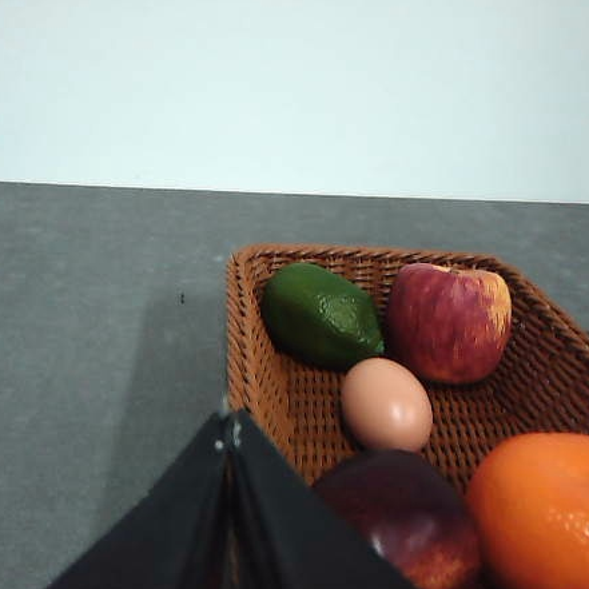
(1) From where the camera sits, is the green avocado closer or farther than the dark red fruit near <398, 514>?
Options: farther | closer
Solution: farther
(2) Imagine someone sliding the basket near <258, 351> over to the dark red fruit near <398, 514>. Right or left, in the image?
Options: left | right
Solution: right
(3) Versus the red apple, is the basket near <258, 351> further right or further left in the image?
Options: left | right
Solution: left
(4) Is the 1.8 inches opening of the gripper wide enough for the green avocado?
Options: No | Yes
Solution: No
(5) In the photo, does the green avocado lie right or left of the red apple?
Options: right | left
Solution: left
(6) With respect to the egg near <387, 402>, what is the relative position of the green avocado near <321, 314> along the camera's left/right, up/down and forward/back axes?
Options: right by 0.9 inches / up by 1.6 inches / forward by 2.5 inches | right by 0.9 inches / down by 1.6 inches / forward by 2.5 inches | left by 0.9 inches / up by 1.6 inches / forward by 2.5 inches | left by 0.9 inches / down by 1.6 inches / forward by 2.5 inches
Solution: left by 0.9 inches / up by 1.6 inches / forward by 2.5 inches
